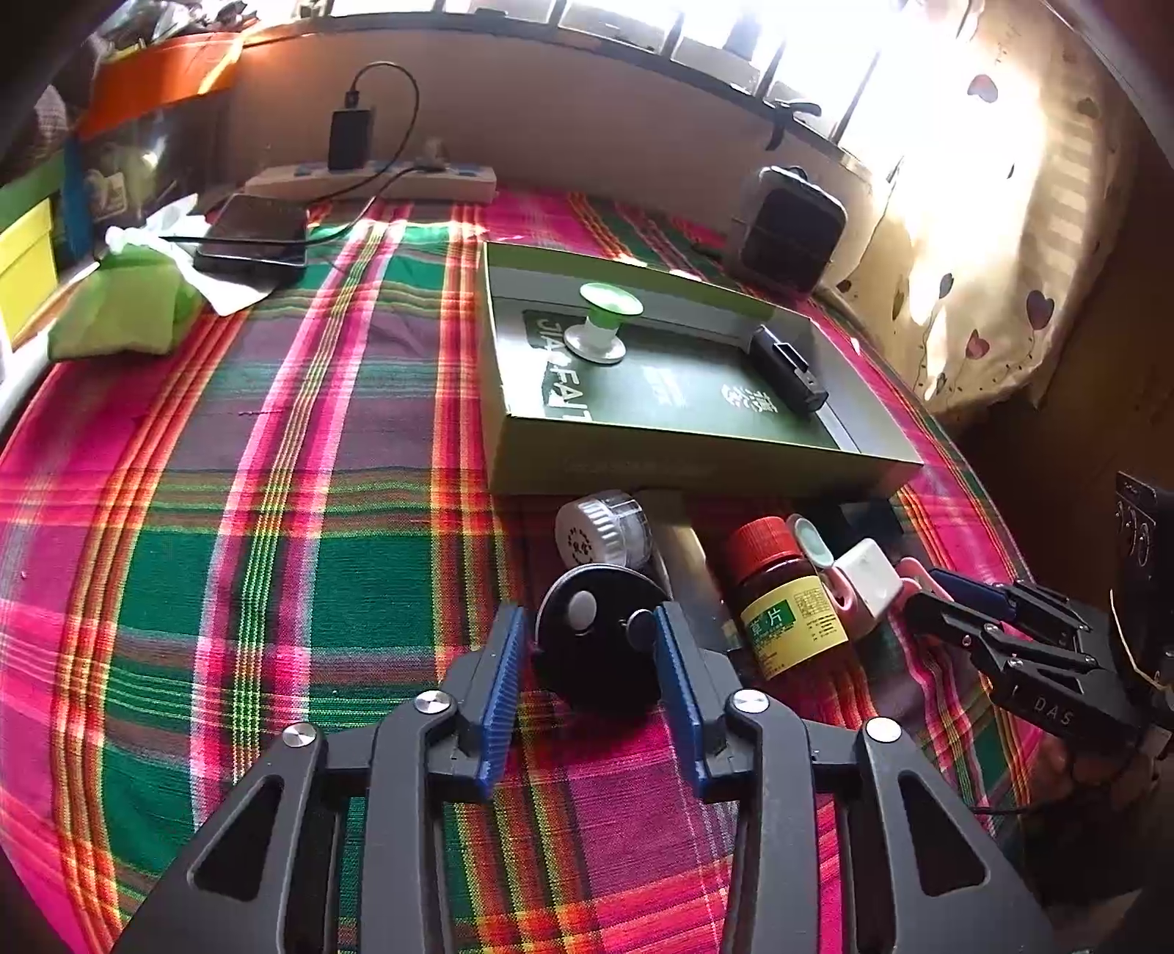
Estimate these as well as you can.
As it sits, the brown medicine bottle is 31 mm tall.
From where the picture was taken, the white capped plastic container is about 129 mm away.
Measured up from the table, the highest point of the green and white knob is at 33 mm.
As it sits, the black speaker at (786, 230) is 121 mm tall.
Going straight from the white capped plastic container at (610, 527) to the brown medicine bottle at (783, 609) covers 61 mm.
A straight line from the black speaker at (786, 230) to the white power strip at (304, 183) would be 471 mm long.
